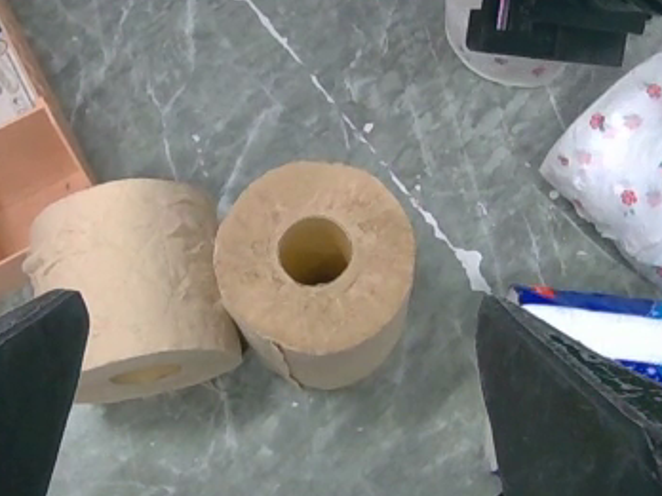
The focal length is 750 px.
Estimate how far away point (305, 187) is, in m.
0.424
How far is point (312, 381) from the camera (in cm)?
46.1
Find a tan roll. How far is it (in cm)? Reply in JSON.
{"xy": [316, 242], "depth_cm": 43.4}
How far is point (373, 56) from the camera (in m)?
0.580
